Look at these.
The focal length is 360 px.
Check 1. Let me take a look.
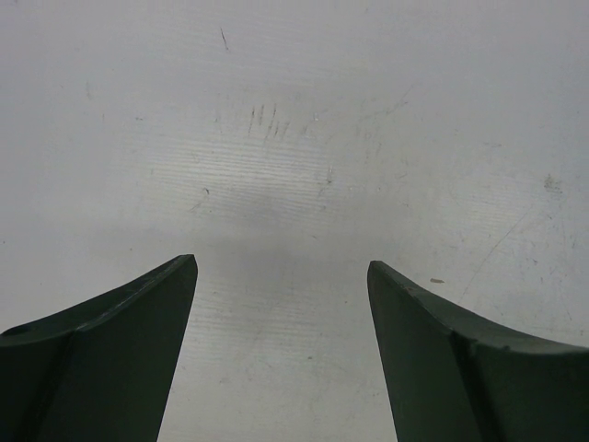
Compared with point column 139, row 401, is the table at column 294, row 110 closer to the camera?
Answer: nope
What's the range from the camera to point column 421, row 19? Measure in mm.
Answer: 286
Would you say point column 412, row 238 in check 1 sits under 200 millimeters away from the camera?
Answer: nope
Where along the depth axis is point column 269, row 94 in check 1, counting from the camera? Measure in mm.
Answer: 279
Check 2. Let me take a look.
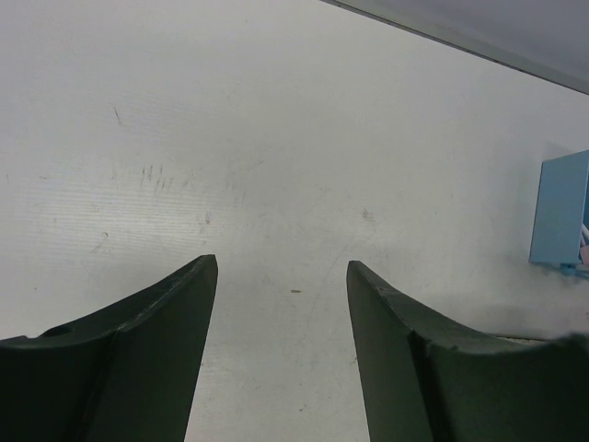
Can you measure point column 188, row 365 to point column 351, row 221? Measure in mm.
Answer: 345
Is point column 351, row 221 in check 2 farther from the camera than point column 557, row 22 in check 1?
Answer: yep
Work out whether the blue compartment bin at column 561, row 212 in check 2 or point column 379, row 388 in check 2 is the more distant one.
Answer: blue compartment bin at column 561, row 212 in check 2
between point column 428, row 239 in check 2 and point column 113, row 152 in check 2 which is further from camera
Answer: point column 428, row 239 in check 2
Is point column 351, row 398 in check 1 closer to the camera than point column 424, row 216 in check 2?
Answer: yep
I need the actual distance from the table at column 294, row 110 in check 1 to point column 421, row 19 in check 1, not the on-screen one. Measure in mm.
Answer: 126
